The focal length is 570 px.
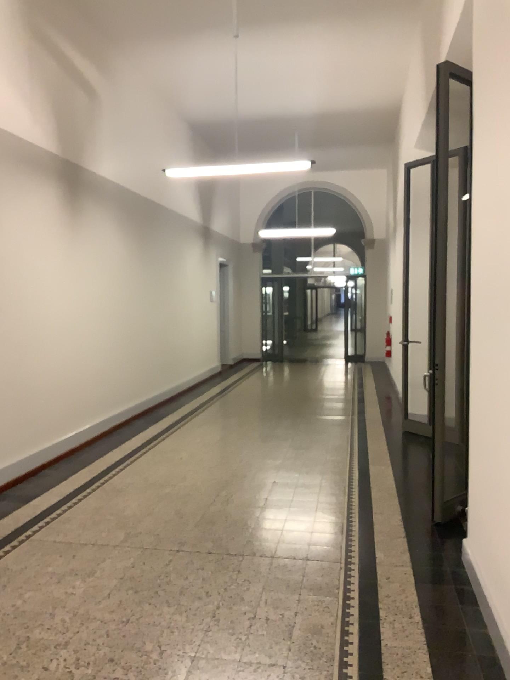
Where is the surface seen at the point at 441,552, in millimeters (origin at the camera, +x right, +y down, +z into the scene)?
(1128, 1327, 3420)

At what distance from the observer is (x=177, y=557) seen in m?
3.38

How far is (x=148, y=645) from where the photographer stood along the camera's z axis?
2.55 metres

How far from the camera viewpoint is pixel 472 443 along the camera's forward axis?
3.07 metres

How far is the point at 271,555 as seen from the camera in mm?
3414

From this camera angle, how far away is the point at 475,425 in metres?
3.07

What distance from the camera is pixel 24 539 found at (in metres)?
3.65

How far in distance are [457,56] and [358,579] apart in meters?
3.40

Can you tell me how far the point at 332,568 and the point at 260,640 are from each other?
781 mm

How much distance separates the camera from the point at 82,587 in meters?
3.04

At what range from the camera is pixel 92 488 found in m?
4.58

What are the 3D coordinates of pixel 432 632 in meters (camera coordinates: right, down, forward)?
(0.83, 1.38, 2.62)

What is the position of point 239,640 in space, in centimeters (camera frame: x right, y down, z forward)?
(-7, 140, 258)

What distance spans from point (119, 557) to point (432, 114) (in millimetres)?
3517

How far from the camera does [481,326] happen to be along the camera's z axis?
3.04 meters

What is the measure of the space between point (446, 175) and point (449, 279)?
69cm
